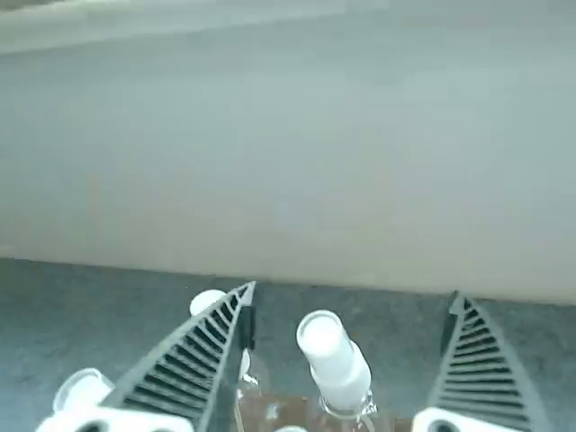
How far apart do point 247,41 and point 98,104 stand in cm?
17.0

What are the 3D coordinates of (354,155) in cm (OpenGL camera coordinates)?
(4.7, 5.2, -34.2)

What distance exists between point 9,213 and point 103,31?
307 mm

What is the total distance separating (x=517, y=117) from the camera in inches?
11.53

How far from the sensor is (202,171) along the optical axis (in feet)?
1.290

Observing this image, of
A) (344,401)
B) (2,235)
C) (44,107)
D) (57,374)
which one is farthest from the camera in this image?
(2,235)

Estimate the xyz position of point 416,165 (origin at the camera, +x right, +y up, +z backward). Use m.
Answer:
(0.096, 0.042, -0.331)

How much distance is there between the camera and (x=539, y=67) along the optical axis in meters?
0.273

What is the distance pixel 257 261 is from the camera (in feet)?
1.409

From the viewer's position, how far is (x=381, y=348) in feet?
1.089

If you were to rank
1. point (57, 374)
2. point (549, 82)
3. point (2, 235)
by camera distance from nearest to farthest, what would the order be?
point (549, 82) → point (57, 374) → point (2, 235)

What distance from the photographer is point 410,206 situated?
0.350 m

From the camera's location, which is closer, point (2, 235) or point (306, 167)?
point (306, 167)

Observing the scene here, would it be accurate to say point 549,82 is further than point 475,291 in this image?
No

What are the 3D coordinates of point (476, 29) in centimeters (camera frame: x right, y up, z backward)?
(11.9, 12.6, -27.3)

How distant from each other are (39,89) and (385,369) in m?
0.414

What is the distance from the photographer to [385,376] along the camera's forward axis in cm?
30.8

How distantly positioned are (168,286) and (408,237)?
10.23 inches

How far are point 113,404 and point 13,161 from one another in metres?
0.488

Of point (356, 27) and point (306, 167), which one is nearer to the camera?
point (356, 27)

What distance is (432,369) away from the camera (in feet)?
1.014

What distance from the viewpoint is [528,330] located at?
0.329 m

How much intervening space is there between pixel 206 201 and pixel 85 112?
5.68 inches
